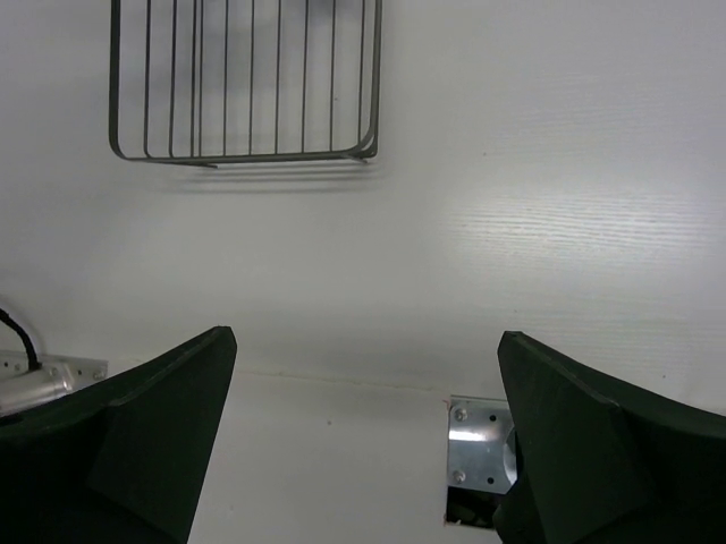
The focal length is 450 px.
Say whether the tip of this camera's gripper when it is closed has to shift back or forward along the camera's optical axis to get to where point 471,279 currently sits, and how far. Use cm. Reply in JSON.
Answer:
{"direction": "forward", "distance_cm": 27.9}

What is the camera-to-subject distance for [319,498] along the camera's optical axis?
465 mm

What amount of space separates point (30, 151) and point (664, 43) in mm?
714

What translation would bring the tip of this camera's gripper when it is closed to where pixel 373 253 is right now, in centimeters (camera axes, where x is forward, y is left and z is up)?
(30.3, -0.5, 4.6)

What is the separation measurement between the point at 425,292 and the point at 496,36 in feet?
0.83

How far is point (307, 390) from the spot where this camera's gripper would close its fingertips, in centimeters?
33.9

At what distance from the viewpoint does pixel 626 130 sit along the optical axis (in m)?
0.39

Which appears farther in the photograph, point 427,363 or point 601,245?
point 427,363

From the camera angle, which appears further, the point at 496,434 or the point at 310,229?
the point at 310,229

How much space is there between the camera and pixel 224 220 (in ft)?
1.62

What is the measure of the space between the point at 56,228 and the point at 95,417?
0.59m

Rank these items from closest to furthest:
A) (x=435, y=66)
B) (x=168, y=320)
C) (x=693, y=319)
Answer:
(x=693, y=319)
(x=435, y=66)
(x=168, y=320)

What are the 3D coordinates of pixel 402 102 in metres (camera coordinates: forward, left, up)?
(0.442, -0.031, 0.174)

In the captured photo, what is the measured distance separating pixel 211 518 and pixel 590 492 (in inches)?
20.45

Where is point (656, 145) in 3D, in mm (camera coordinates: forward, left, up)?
(387, -250, 116)

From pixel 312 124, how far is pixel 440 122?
131 mm

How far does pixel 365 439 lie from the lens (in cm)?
45.2

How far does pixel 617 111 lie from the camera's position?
39.4 cm

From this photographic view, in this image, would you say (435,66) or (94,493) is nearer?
(94,493)

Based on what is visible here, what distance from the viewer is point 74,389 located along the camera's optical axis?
543 mm

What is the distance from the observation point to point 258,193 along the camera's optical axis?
0.48 metres

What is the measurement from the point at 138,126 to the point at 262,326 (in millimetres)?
283

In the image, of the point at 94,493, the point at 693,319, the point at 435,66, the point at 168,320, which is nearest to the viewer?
the point at 94,493

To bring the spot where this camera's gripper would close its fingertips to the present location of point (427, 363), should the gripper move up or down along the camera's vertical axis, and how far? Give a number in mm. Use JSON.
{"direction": "down", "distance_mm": 63}

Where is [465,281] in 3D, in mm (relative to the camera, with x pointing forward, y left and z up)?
(429, -91, -4)

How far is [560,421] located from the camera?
4.03 inches

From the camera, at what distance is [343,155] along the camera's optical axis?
38.6 centimetres
